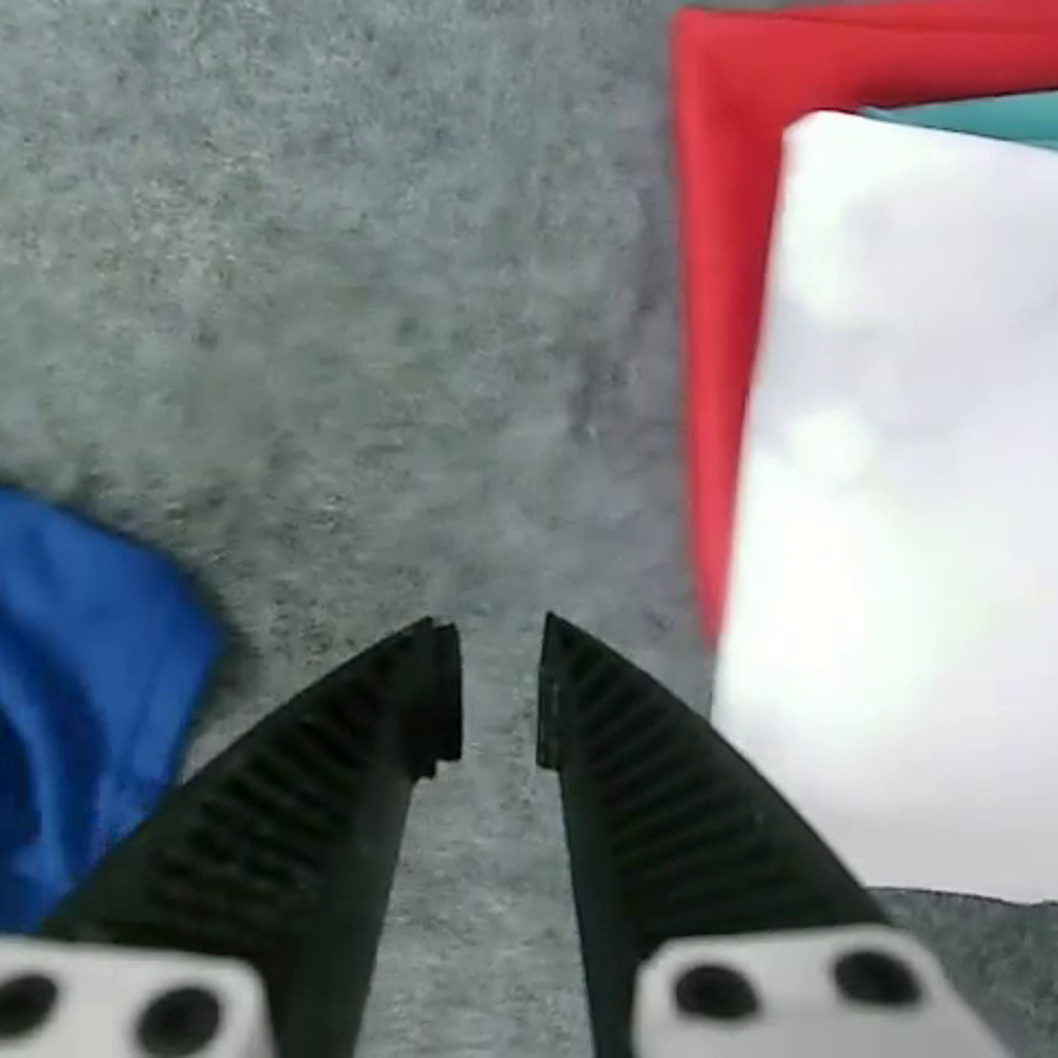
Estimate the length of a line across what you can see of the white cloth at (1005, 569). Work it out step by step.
Physical span ≈ 13.5 cm
Opposite edges: (968, 892), (1053, 154)
Span in the image = sqrt((1053 - 968)^2 + (892 - 154)^2) = 743 px
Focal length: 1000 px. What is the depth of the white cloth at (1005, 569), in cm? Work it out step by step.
Depth = focal length * physical span / span in the image = 1000 * 13.5 / 743 = 18.2 cm
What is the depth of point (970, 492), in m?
0.184
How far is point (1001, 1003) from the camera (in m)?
0.268
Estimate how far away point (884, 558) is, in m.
0.187
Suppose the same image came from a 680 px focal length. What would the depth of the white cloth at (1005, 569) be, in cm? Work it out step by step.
Depth = focal length * physical span / span in the image = 680 * 13.5 / 743 = 12.4 cm
